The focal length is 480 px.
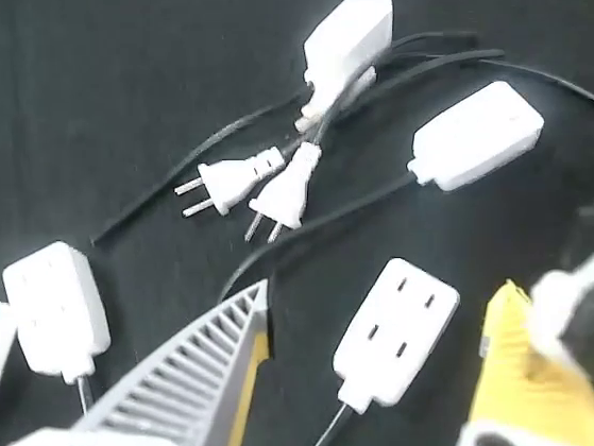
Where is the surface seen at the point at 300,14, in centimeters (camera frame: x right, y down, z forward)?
(0.2, -12.2, 28.1)

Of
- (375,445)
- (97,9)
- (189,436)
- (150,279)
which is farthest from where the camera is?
(97,9)

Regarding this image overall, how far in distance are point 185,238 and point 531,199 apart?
16.1 cm

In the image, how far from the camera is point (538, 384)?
0.087m

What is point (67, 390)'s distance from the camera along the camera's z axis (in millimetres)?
204

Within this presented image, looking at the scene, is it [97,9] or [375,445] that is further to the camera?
[97,9]

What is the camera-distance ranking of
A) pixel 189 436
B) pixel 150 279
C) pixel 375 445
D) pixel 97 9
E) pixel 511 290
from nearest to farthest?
pixel 189 436
pixel 511 290
pixel 375 445
pixel 150 279
pixel 97 9

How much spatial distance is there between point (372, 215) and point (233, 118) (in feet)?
0.300

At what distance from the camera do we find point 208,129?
254 mm

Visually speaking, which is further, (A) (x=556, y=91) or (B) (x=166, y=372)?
(A) (x=556, y=91)

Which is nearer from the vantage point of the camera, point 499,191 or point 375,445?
point 375,445

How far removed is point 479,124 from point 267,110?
4.15 inches

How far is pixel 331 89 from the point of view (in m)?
0.240

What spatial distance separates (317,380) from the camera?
197 millimetres

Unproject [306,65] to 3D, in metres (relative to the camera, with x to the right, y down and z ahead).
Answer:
(0.005, -0.087, 0.264)

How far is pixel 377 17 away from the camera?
0.237 meters

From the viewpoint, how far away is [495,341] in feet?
0.326

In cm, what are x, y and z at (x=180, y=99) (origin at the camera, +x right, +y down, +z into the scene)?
(-6.4, -6.8, 26.4)

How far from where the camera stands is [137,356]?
0.207m

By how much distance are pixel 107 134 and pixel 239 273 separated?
0.366ft

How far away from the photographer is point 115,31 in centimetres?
29.0

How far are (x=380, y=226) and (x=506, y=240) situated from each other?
5.5 centimetres

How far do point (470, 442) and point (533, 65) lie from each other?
0.766 ft
